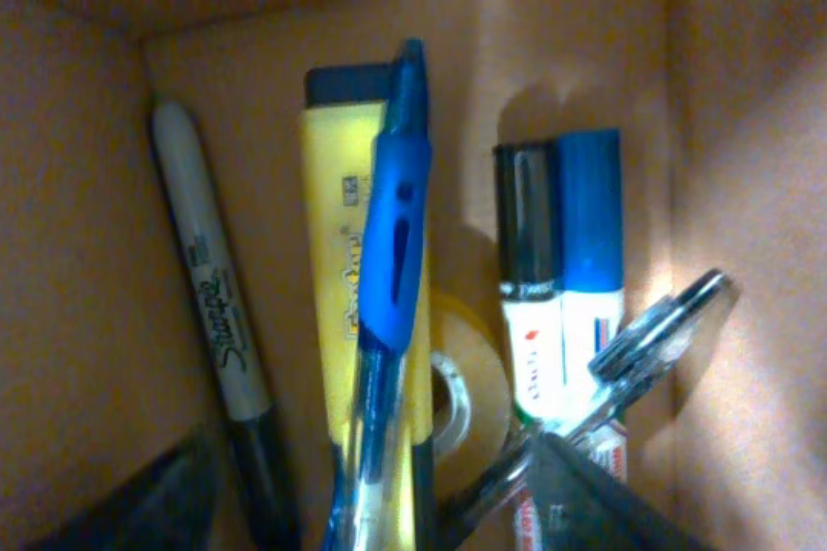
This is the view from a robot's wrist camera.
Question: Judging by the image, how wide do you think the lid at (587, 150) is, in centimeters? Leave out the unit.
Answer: 1.4

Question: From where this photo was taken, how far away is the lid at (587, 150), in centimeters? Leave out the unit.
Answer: 11.0

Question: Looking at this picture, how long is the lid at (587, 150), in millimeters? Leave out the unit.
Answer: 36

